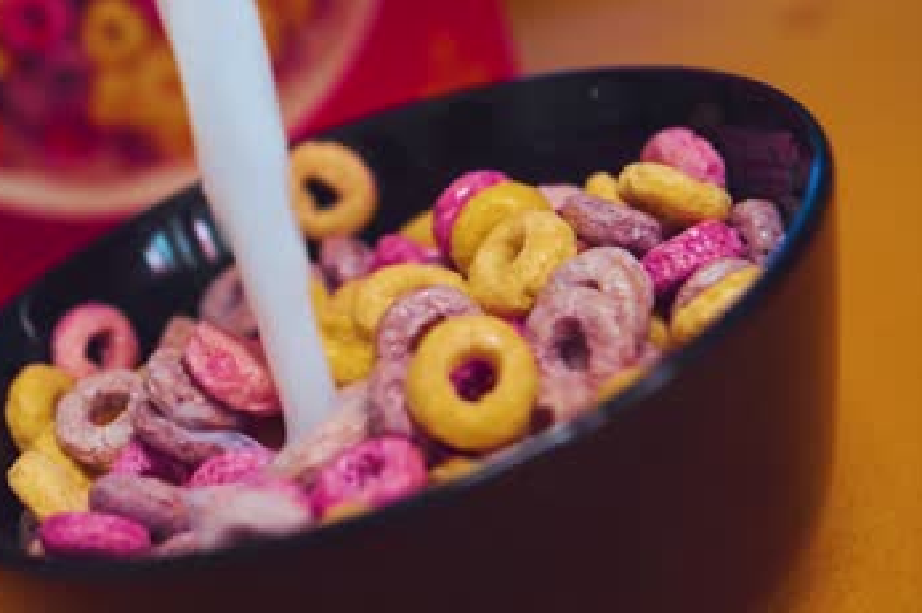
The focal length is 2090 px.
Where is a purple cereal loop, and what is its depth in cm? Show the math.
Position in the image: (91, 534)
Opposite edges: (38, 532), (147, 537)
Apparent size = √((147 - 38)² + (537 - 532)²) = 109 px
True size ≈ 1.3 cm
Distance from the camera = focal length · true size / apparent size = 2090 · 1.3 / 109 = 24.9 cm
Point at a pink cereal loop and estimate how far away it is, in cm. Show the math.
Position in the image: (370, 473)
Opposite edges: (312, 494), (423, 460)
Apparent size = √((423 - 312)² + (494 - 460)²) = 116 px
True size ≈ 1.4 cm
Distance from the camera = focal length · true size / apparent size = 2090 · 1.4 / 116 = 25.2 cm
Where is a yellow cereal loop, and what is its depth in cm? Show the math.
Position in the image: (492, 404)
Opposite edges: (461, 317), (484, 449)
Apparent size = √((484 - 461)² + (449 - 317)²) = 134 px
True size ≈ 1.7 cm
Distance from the camera = focal length · true size / apparent size = 2090 · 1.7 / 134 = 26.5 cm
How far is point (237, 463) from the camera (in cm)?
28.0
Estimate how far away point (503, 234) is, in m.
0.29
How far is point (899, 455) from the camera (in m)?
0.30
